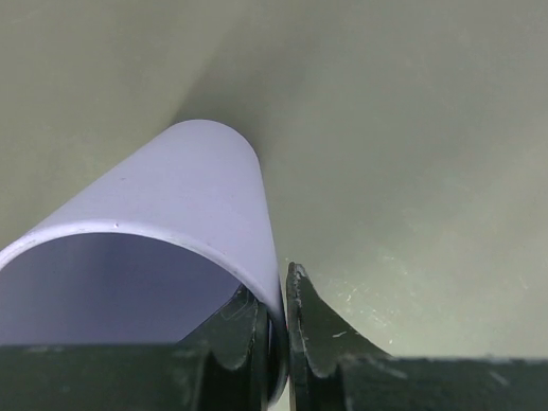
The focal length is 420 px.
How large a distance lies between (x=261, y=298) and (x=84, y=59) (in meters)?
0.183

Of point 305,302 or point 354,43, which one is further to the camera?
point 354,43

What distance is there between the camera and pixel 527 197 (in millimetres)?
226

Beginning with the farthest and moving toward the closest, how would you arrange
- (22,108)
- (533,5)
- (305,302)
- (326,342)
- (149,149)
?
(22,108), (533,5), (149,149), (305,302), (326,342)

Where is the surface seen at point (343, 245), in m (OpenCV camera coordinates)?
(0.040, 0.023, 0.237)

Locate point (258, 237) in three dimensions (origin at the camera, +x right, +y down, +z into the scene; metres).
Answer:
(-0.005, 0.010, 0.132)

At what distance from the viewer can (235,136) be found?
0.219 meters

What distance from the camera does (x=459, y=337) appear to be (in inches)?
9.74

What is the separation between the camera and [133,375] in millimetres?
32

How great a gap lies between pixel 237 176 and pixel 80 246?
66 millimetres

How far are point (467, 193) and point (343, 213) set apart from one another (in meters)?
0.069

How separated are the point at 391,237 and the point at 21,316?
0.182 m

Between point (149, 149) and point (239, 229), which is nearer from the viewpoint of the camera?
point (239, 229)

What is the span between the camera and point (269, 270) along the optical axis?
12.2 cm

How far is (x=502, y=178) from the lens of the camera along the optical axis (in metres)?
0.224

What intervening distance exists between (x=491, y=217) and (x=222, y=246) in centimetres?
18.3

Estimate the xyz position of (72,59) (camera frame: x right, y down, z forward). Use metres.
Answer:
(-0.107, -0.077, 0.221)

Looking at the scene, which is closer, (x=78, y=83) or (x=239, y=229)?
(x=239, y=229)

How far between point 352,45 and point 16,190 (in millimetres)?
205

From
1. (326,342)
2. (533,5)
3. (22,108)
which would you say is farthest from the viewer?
(22,108)

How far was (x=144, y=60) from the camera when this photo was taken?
219mm

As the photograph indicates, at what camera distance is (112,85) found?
0.223 m

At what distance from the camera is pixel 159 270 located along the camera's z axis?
186mm
